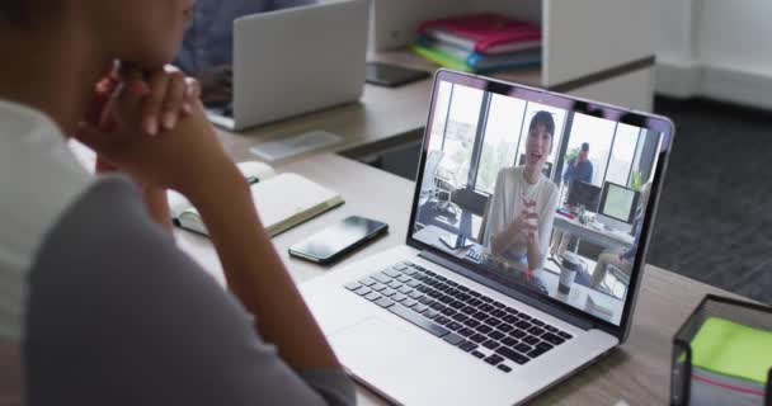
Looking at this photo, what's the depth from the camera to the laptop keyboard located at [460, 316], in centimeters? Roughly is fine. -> It's 145 cm away.
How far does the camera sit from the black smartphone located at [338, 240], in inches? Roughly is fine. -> That's 66 in.
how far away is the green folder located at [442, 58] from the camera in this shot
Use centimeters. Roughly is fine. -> Estimated at 258 cm.
